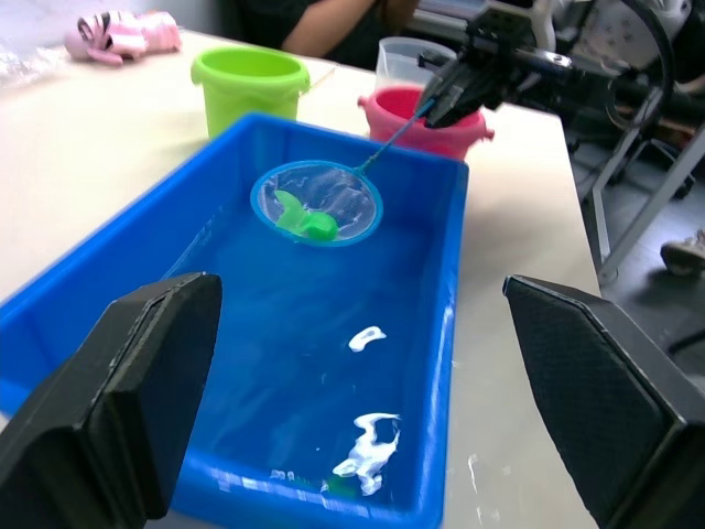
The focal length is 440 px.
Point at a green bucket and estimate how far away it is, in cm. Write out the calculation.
Pixel: (243, 79)
Edge pixels: (204, 95), (306, 71)
Apparent size = √((306 − 204)² + (95 − 71)²) = 105 px
True size ≈ 11.0 cm
Depth = focal length × true size ÷ apparent size = 440 × 11.0 ÷ 105 = 46.1 cm
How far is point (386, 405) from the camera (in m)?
0.25
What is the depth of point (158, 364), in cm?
6.3
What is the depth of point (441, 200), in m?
0.35
